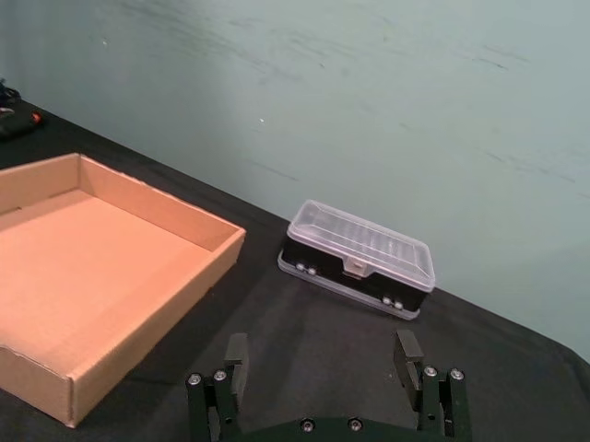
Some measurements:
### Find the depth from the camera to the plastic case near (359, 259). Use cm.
35.7 centimetres

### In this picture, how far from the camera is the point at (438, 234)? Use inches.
27.3 inches

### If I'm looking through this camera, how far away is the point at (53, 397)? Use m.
0.185 metres

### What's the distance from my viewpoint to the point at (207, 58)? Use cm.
72.2 centimetres

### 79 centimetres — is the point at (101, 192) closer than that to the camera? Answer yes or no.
yes

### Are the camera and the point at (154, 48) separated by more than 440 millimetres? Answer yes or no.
yes

